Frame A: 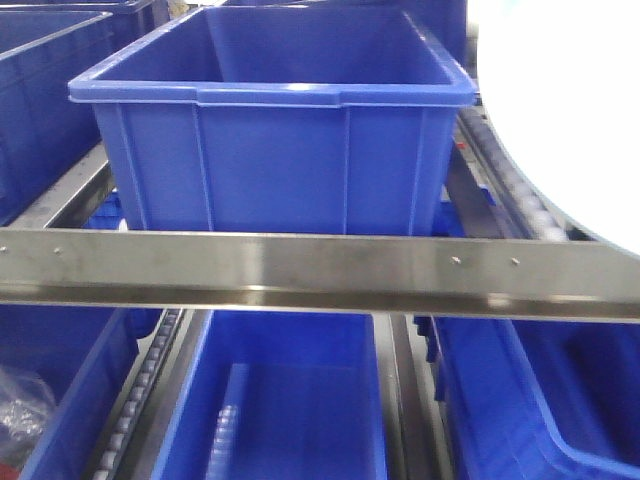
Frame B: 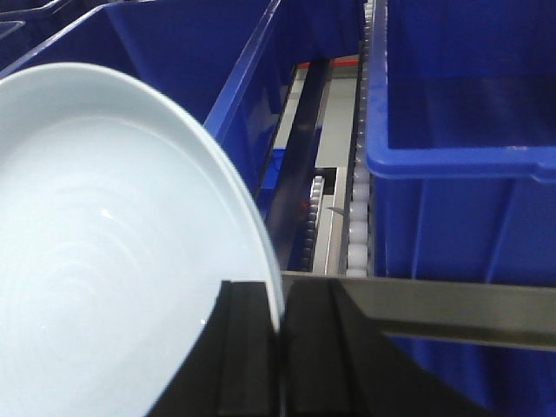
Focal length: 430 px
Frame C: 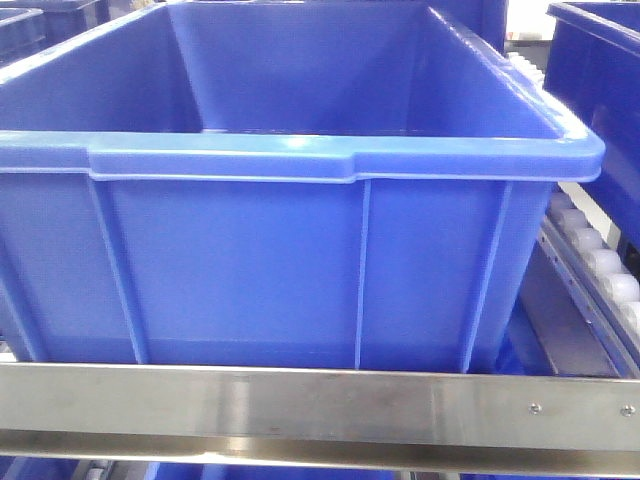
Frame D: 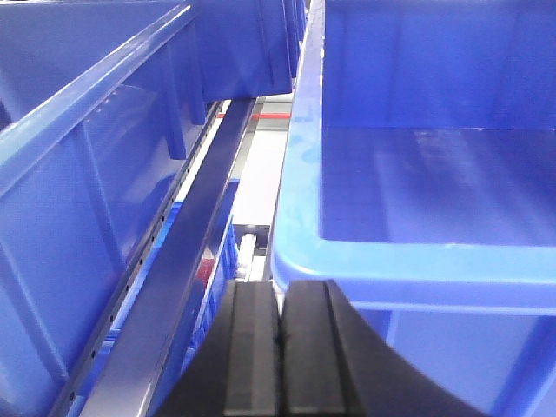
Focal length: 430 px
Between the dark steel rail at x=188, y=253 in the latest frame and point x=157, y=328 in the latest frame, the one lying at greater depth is the dark steel rail at x=188, y=253 in the latest frame.
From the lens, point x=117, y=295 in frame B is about 0.160m away.
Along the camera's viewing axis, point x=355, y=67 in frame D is 0.549m out.
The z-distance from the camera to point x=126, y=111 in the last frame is 0.368m.
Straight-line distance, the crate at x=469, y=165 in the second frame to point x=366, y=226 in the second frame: 0.223m.
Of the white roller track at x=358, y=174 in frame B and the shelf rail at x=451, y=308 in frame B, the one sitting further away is the white roller track.
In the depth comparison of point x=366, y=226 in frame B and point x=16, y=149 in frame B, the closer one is point x=16, y=149 in frame B.
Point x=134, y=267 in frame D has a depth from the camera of 0.405m.
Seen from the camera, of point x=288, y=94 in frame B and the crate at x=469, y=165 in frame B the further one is point x=288, y=94 in frame B.
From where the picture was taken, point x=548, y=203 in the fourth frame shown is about 0.437m away.
